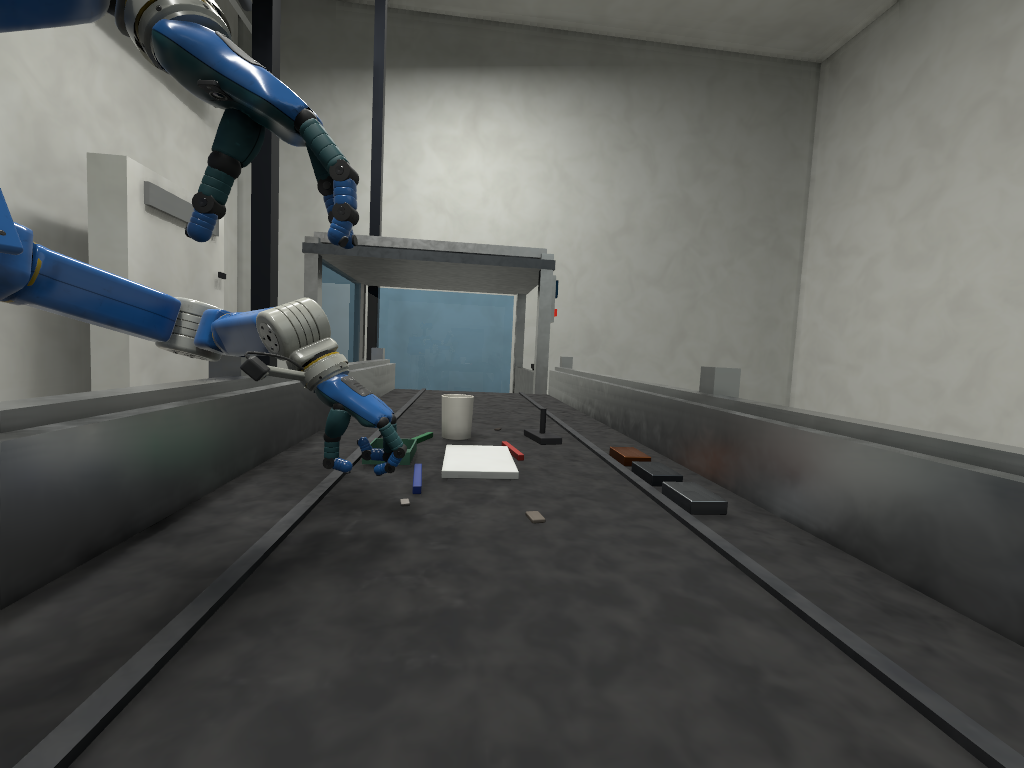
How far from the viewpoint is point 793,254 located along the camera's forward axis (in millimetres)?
6080

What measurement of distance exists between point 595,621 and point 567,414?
53.36 inches

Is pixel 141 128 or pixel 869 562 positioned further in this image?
pixel 141 128

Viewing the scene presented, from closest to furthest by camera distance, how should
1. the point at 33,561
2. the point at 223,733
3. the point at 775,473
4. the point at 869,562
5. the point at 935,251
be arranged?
the point at 223,733 → the point at 33,561 → the point at 869,562 → the point at 775,473 → the point at 935,251

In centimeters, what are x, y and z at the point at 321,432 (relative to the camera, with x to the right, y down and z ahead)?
(-49.6, 12.6, 116.0)

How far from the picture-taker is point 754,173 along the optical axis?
593.4cm

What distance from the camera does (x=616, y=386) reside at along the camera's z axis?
1424 millimetres

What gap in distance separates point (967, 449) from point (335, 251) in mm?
2856

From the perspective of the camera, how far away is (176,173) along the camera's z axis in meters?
4.174

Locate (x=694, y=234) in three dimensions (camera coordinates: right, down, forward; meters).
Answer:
(2.422, -1.984, 5.911)

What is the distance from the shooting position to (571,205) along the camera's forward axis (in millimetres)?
5709

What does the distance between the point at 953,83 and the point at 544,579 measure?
21.169ft

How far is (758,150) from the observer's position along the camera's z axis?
19.410 ft

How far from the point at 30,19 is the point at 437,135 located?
5.946 m

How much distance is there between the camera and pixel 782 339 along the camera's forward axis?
6158 millimetres

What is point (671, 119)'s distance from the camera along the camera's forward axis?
576.1 cm

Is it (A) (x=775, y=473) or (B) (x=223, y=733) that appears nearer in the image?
(B) (x=223, y=733)

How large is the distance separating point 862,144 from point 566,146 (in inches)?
136.25

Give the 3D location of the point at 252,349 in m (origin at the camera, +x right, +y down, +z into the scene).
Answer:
(-0.378, -0.050, 0.648)

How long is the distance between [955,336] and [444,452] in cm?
537.0

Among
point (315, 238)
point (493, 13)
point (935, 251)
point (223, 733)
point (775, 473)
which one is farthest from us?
point (493, 13)

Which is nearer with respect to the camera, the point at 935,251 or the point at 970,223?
the point at 970,223

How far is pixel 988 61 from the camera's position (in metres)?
3.985
